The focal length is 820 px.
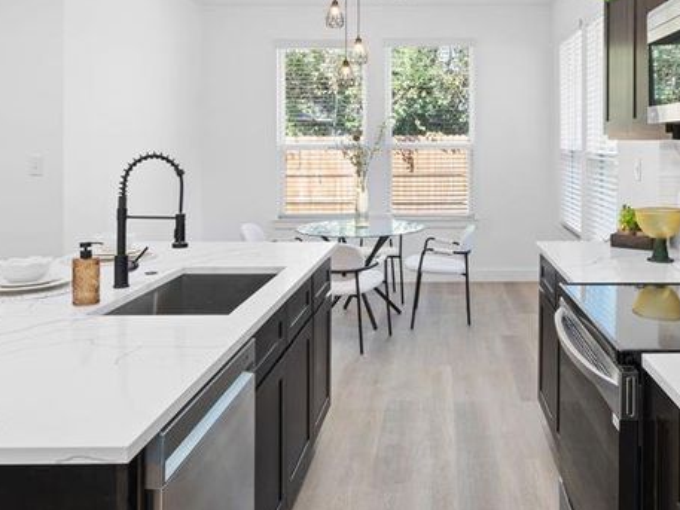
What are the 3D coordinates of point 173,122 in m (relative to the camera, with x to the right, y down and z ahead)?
(-1.39, -1.13, 7.18)

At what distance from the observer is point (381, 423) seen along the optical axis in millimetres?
3945

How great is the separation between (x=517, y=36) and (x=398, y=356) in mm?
3820

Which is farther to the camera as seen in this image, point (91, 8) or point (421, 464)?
point (91, 8)

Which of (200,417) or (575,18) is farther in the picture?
(575,18)

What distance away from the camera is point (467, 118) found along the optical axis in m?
7.73

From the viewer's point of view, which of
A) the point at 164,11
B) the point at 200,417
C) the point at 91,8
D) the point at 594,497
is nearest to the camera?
the point at 200,417

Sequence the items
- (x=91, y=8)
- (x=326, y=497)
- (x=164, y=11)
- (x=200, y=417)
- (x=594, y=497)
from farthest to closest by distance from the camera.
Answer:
(x=164, y=11), (x=91, y=8), (x=326, y=497), (x=594, y=497), (x=200, y=417)

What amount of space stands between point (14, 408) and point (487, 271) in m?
6.65

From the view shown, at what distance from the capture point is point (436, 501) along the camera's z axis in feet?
10.0

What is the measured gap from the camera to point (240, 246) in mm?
3692

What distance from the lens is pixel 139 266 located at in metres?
3.14

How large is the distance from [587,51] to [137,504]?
17.6ft

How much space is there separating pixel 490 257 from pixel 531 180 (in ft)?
2.79

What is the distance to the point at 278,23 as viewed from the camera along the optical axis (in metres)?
7.80

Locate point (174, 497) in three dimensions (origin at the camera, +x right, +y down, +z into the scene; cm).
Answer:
(-28, 42, 147)

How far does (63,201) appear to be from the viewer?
529cm

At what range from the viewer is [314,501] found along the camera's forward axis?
10.1ft

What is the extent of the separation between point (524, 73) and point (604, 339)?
6.12 m

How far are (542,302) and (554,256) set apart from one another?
30 centimetres

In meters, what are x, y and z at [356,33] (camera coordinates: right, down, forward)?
(0.17, -2.08, 7.67)

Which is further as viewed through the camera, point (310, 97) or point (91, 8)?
point (310, 97)

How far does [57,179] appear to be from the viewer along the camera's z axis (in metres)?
5.27
